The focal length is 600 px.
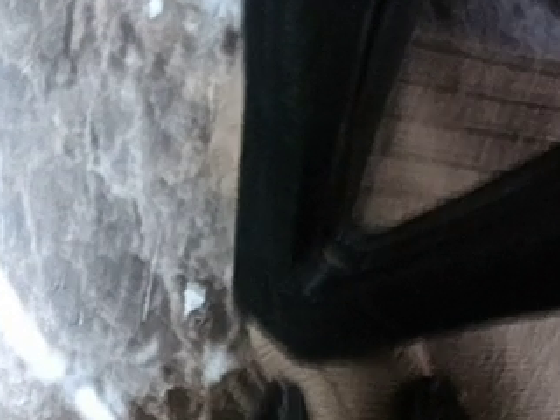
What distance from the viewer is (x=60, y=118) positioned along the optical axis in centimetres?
9.0

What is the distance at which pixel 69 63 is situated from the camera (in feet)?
0.295

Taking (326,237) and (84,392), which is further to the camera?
(84,392)

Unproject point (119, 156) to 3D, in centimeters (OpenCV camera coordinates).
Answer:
(-2.5, -0.8, 9.2)

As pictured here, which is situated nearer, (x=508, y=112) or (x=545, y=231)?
(x=545, y=231)

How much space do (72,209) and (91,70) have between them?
22 millimetres

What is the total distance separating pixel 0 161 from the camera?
88 mm

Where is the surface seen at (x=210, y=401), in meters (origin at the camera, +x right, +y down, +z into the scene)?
(-0.012, 0.031, 0.095)

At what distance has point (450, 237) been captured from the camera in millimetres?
60

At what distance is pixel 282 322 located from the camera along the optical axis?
3.18 inches

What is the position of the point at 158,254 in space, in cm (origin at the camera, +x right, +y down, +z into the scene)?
(-1.9, 0.7, 9.3)

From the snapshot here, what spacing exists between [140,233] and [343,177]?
40 millimetres

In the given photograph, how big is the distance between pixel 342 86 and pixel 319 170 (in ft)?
0.035

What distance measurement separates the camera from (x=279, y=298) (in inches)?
3.10

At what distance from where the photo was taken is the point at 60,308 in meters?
0.090

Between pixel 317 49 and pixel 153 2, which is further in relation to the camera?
pixel 153 2

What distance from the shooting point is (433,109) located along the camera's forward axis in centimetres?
10.1

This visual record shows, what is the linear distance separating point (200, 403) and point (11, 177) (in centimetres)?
4.7

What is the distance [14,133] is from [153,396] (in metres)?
0.047

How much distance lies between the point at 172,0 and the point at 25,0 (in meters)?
0.025

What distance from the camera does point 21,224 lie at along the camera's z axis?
8.9 cm

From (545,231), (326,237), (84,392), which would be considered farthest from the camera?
(84,392)

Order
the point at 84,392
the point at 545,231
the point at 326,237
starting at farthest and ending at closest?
the point at 84,392
the point at 326,237
the point at 545,231
